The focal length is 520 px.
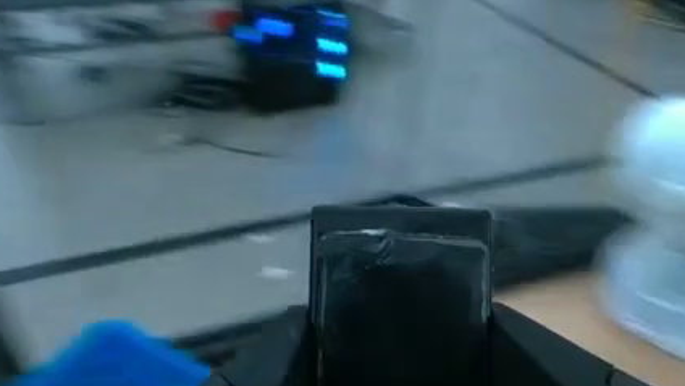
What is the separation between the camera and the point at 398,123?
7.731 feet

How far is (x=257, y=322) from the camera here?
0.32 metres

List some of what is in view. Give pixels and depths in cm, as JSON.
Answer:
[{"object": "dark block", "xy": [403, 359], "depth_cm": 8.8}]

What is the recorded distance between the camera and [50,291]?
1.47m

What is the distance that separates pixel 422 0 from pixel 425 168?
6.895 ft

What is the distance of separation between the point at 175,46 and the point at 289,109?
3.086 ft

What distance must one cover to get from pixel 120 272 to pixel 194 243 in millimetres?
236

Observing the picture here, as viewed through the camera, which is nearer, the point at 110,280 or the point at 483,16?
the point at 110,280

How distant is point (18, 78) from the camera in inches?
102.45

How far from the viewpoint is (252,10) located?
7.171ft

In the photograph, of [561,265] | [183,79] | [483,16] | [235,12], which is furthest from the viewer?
[483,16]

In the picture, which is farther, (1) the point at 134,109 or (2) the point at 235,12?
(1) the point at 134,109

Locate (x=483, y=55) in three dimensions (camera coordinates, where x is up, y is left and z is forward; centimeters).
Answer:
(77.6, -80.4, 303.9)

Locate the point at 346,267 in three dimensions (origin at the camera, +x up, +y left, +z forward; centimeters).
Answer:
(-1.3, -0.1, 9.3)

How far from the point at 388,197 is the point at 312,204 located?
276 mm

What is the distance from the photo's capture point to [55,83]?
256.8 cm

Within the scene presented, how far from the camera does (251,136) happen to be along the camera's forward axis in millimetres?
2213

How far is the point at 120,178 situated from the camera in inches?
76.44
